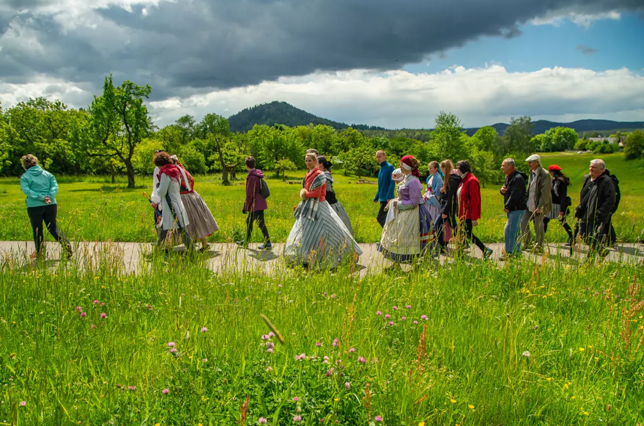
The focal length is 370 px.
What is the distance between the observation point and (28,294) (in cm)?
452

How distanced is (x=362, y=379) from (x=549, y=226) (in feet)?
44.3

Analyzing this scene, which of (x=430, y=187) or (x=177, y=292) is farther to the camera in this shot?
(x=430, y=187)

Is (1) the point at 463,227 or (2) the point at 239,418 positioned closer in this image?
(2) the point at 239,418

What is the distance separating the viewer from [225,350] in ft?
10.1

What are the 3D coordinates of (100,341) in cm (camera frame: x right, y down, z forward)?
(-199, 116, 329)

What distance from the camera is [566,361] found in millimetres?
3552

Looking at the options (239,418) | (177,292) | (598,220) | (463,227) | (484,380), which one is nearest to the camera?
(239,418)

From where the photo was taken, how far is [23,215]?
14.7 m

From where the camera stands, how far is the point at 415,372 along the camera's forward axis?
8.57ft

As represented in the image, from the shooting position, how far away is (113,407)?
2331 mm

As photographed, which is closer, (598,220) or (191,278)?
(191,278)

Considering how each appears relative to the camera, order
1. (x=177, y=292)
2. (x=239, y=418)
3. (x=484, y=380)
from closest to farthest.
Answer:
1. (x=239, y=418)
2. (x=484, y=380)
3. (x=177, y=292)

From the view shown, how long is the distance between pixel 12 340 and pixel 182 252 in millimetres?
5243

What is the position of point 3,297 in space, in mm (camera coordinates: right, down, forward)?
(-3807, 1012, 4347)

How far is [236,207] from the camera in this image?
16.3 meters

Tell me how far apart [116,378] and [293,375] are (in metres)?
1.32

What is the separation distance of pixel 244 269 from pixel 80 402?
2.87 meters

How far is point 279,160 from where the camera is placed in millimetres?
70589

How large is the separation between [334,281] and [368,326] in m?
1.33

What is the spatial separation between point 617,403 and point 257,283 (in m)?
3.83

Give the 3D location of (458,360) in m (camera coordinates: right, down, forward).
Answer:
(1.23, 1.33, 3.32)

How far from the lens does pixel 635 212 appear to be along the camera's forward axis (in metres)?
19.0
